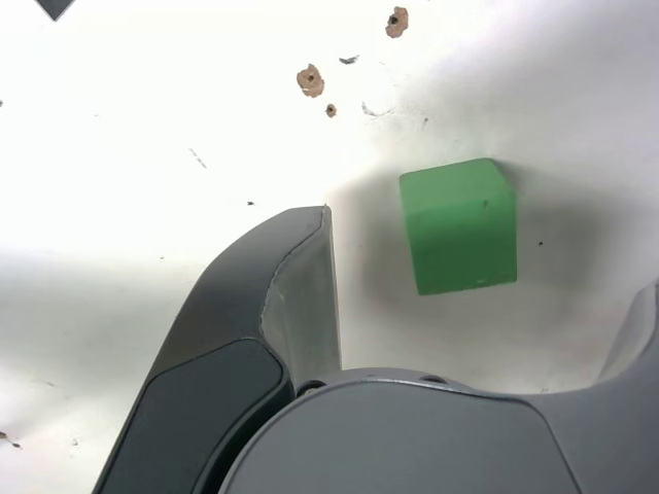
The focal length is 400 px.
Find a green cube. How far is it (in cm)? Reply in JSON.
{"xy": [460, 225], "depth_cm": 15.1}
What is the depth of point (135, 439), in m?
0.060
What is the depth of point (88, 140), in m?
0.191
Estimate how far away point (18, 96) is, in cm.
18.3
